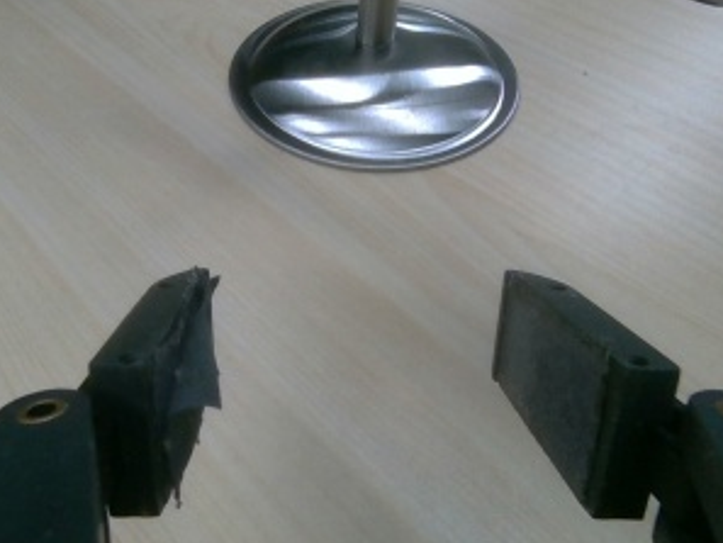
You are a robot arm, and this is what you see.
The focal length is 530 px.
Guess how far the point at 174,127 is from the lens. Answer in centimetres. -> 24.7 centimetres
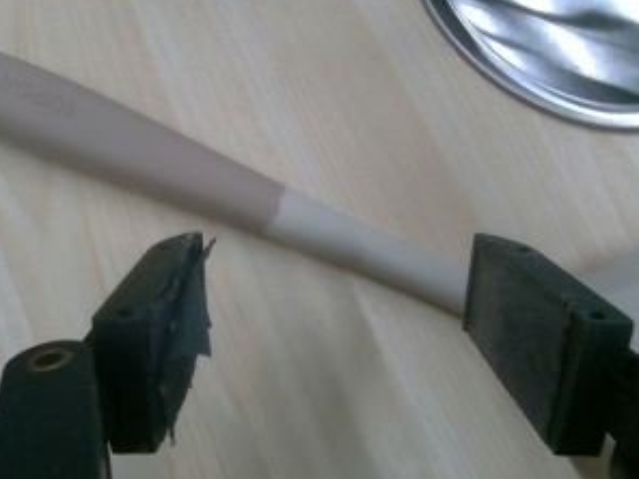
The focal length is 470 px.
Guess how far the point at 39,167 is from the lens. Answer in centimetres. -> 13.9 centimetres
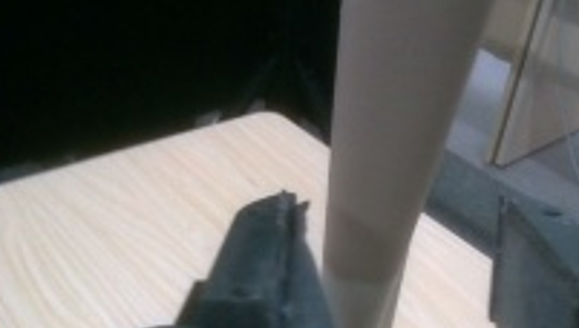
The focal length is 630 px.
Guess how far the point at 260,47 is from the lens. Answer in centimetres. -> 110.7 centimetres
